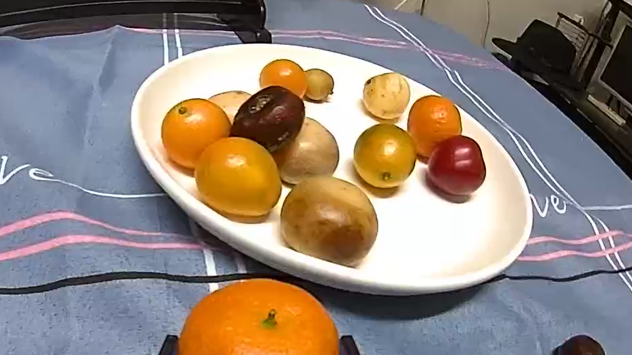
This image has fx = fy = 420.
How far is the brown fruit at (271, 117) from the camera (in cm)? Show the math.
Real size ≈ 3.3 cm
Opposite edges: (241, 105), (300, 129)
Size in pixels = √((300 − 241)² + (129 − 105)²) = 64 px
Depth = focal length × real size ÷ size in pixels = 420 × 3.3 ÷ 64 = 21.7 cm
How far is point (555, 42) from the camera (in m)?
0.914
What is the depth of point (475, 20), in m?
1.093
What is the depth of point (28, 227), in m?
0.179
